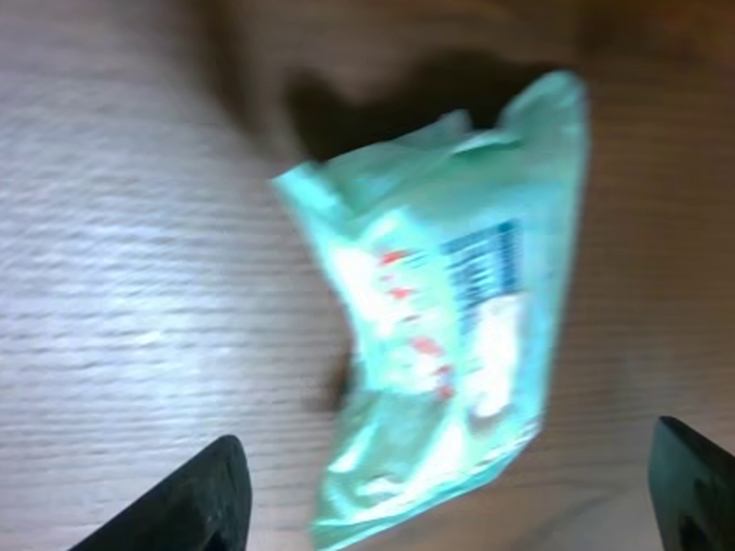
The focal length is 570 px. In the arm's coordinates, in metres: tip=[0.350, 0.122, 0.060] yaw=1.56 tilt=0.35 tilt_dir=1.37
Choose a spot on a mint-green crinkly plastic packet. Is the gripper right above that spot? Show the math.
Mint-green crinkly plastic packet: at (441, 306)
Going straight down, the gripper lands at: (368, 329)
Offset right in the image ≈ 0.015 m
Offset up in the image ≈ 0.007 m
Image right, in the arm's axes = (cos(yaw), sin(yaw)) = (cos(1.56), sin(1.56)) = (0.011, 1.000)
Image up, in the arm's axes = (-sin(yaw), cos(yaw)) = (-1.000, 0.011)
Move = offset right * image right + offset up * image up = 0.015 * (0.011, 1.000) + 0.007 * (-1.000, 0.011) = (-0.007, 0.015) m
New position = tip + move = (0.350, 0.122) + (-0.007, 0.015) = (0.343, 0.137) m
Distance to move = sqrt((-0.007)^2 + 0.015^2) = 0.017 m
Lined up (within 0.02 m)? 0.017 < 0.02, so yes
